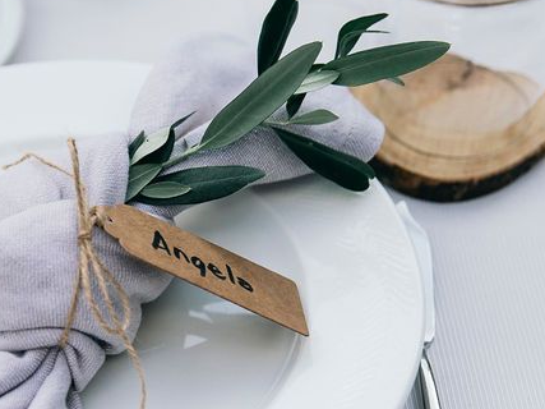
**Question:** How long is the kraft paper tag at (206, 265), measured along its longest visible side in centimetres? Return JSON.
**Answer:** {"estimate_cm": 8.8}

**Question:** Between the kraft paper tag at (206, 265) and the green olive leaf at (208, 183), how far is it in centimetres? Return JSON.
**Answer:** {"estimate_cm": 3.9}

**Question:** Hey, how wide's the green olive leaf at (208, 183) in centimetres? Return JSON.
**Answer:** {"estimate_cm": 1.4}

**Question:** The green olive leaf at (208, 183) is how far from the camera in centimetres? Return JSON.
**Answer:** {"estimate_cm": 62.3}

